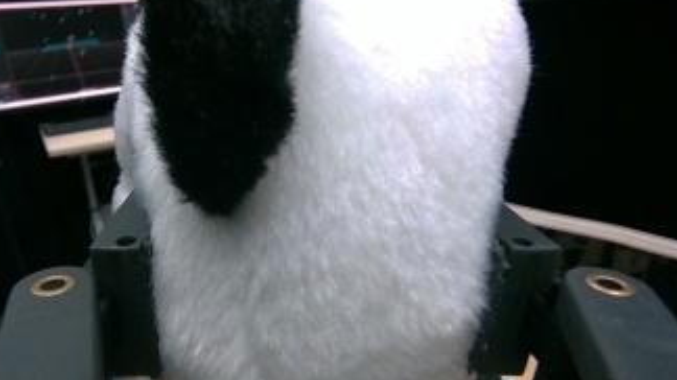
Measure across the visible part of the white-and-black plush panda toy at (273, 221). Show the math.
Actual size: about 5.9 cm
Edges: (151, 221), (494, 221)
Size in the image = 494 - 151 = 343 px
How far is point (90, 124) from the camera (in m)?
1.653
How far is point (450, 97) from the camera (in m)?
0.071
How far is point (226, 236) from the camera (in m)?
0.073
